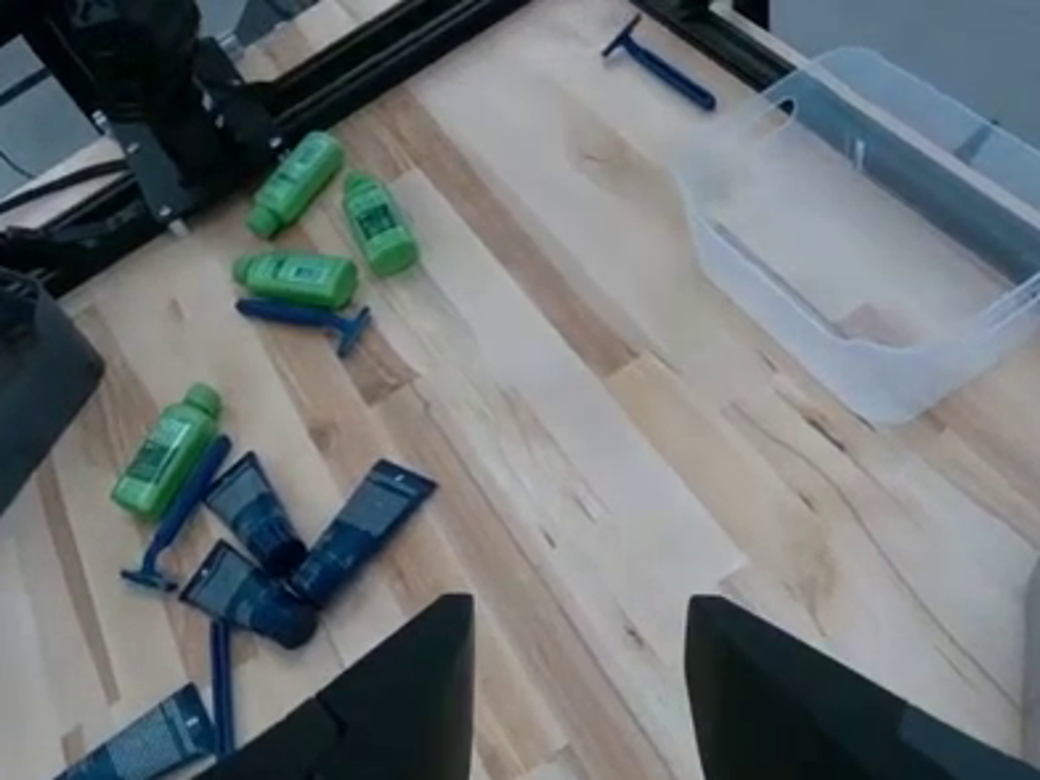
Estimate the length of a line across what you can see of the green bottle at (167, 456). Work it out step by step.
Real size ~ 9.8 cm
Opposite edges: (131, 510), (211, 391)
Size in pixels = sqrt((211 - 131)**2 + (510 - 391)**2) = 143 px
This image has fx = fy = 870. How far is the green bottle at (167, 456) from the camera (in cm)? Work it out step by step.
Distance from the camera = focal length * real size / size in pixels = 870 * 9.8 / 143 = 59.6 cm
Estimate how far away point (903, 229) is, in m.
0.535
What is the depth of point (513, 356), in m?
0.572
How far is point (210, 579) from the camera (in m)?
0.541
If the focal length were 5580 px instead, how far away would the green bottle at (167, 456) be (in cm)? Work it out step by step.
Distance from the camera = focal length * real size / size in pixels = 5580 * 9.8 / 143 = 382.4 cm
